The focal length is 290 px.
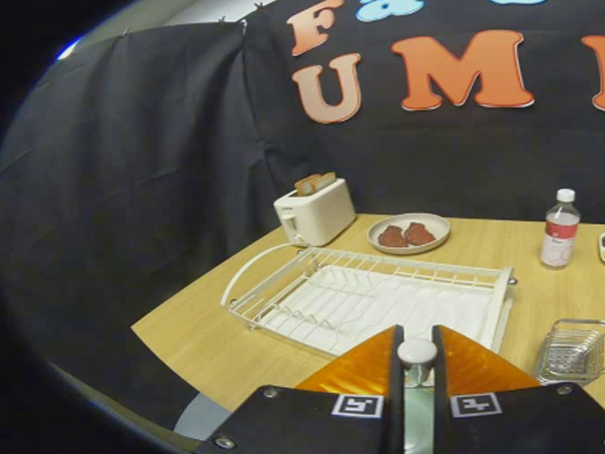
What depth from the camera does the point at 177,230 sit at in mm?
1068

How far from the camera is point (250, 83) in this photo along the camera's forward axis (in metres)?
1.049

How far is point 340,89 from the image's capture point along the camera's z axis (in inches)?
31.70

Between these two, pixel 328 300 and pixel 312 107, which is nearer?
pixel 328 300

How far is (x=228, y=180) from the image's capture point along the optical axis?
1167 millimetres

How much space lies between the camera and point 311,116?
0.928 m

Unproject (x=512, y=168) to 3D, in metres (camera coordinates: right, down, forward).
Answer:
(0.504, -0.163, 0.560)

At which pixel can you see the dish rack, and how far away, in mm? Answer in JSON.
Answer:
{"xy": [365, 298], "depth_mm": 509}

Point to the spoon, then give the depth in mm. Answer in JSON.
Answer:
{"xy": [417, 354], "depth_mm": 101}

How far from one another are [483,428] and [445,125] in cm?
74.3

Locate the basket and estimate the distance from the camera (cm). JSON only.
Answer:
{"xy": [575, 350], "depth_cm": 20.7}

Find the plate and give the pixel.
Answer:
(417, 434)

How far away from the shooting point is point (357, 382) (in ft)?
0.296

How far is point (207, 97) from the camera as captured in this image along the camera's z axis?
1025mm

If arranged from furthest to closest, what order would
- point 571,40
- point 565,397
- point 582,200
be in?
point 582,200 → point 571,40 → point 565,397

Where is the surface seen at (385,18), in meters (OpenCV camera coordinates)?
(0.161, -0.578, 0.603)

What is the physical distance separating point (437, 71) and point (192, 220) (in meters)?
0.993

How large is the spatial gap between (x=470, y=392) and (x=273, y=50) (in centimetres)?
111.1

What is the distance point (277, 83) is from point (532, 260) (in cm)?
97.6

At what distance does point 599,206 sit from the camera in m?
0.411

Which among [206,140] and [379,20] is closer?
[379,20]
